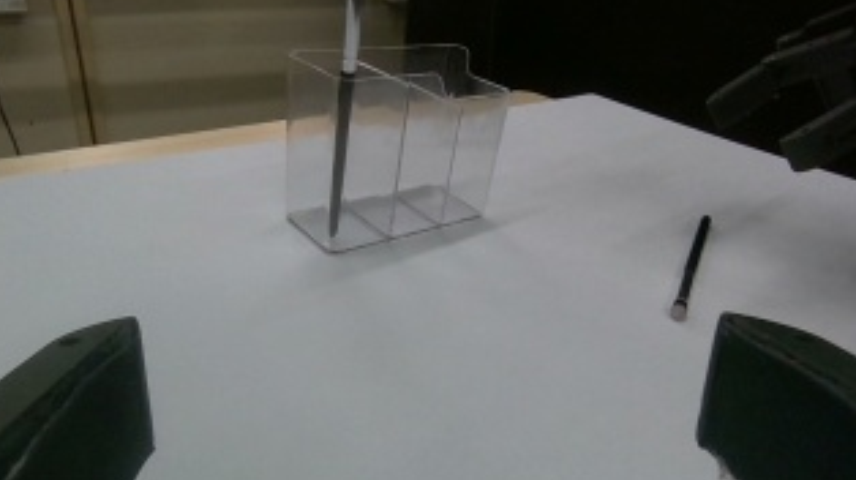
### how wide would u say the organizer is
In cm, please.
13.2

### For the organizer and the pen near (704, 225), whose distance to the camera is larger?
pen

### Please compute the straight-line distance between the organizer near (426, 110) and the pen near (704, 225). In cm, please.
23.0

